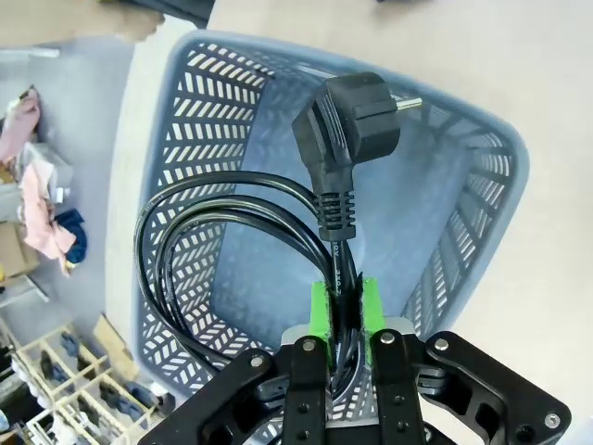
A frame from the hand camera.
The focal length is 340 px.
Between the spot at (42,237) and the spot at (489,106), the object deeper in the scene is the spot at (42,237).
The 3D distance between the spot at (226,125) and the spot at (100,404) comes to 9.6 feet.
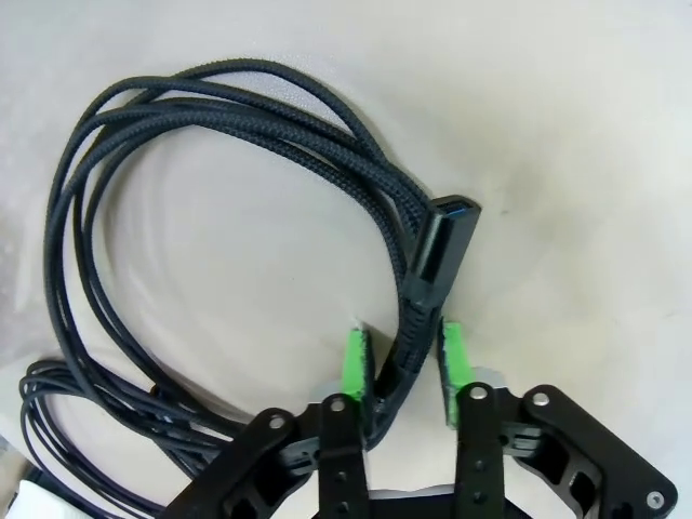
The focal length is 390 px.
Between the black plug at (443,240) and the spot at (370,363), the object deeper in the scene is the spot at (370,363).
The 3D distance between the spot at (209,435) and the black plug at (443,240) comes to 0.5 feet.
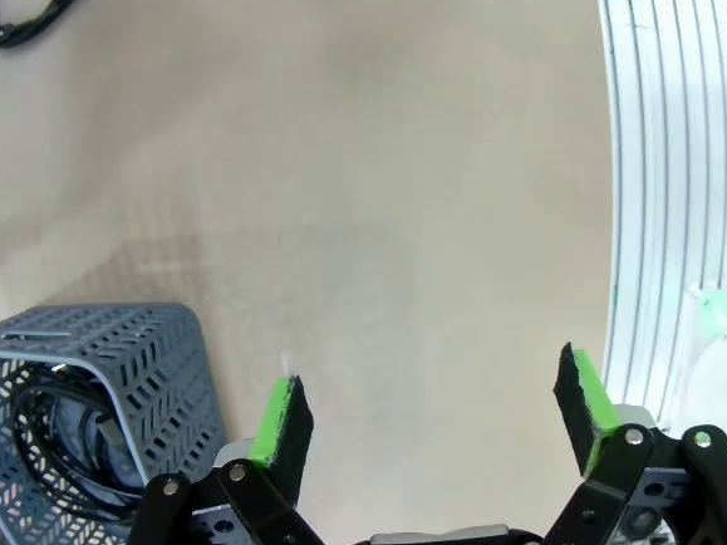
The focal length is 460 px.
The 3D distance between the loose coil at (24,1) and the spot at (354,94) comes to 1.1 feet.
